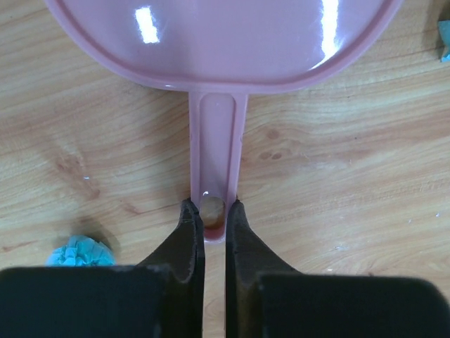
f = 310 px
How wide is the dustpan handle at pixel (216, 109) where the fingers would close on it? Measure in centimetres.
2.2 cm
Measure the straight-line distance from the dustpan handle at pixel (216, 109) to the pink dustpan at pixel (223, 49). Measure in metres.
0.023 m
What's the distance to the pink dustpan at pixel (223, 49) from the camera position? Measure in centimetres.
10.9 cm
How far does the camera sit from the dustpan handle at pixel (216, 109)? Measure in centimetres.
12.3 cm
